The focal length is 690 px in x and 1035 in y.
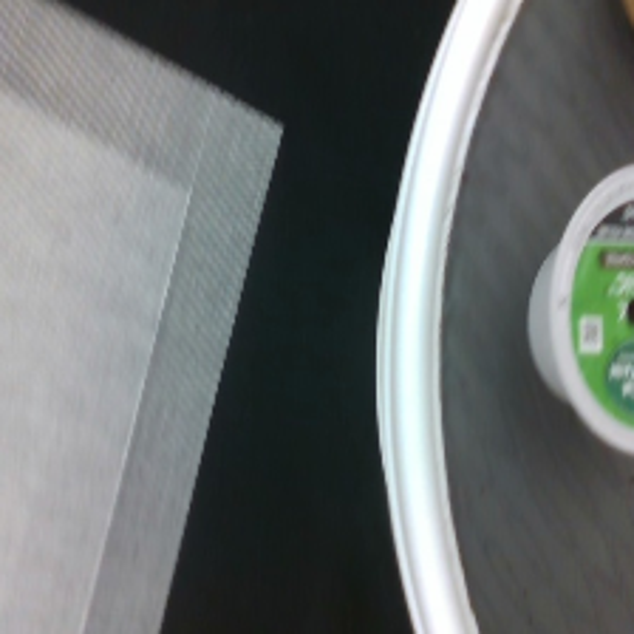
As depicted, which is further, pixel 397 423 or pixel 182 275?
pixel 182 275

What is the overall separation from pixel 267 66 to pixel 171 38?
5.9 cm

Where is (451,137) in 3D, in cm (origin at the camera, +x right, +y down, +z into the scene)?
(4.1, -3.9, 22.8)

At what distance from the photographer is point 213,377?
1.337 feet

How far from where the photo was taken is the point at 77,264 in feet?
1.361

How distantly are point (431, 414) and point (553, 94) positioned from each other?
8.2 cm

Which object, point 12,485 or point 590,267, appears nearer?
point 590,267

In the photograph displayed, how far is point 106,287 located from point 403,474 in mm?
244

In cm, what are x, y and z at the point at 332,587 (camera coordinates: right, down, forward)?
(0.3, 10.2, 39.7)

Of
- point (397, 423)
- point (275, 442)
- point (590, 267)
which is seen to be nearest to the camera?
point (590, 267)

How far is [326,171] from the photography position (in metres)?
0.410

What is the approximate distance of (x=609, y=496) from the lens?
0.233m

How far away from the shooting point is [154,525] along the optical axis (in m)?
0.405

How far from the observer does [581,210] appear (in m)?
0.191

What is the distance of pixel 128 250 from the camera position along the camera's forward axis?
0.414m

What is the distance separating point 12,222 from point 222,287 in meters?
0.128

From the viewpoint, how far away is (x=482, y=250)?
233 millimetres

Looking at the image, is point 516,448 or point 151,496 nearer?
point 516,448

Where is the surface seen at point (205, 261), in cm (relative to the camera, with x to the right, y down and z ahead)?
(-7.2, -2.2, 41.1)

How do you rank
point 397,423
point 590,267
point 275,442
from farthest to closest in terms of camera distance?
point 275,442, point 397,423, point 590,267

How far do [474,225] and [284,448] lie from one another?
0.651 ft

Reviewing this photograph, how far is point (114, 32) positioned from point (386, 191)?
0.175m

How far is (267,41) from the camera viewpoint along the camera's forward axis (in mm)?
416
